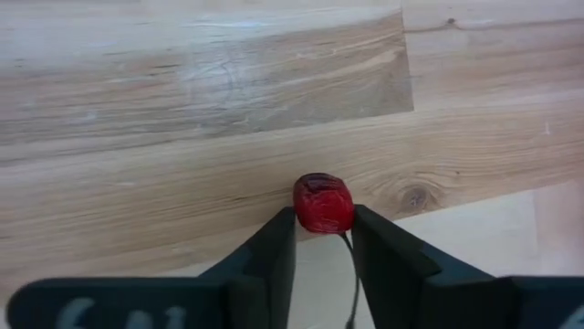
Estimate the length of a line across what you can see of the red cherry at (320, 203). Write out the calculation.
Real size ≈ 1.9 cm
Endpoints: (294, 203), (352, 203)
Apparent size = 352 − 294 = 58 px
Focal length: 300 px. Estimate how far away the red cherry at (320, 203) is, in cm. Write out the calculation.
Distance from the camera = focal length × real size / apparent size = 300 × 1.9 / 58 = 9.8 cm
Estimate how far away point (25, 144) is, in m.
0.09
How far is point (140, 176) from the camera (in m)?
0.10
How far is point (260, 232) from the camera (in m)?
0.08
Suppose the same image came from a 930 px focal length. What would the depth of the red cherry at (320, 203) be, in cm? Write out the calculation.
Distance from the camera = focal length × real size / apparent size = 930 × 1.9 / 58 = 30.5 cm
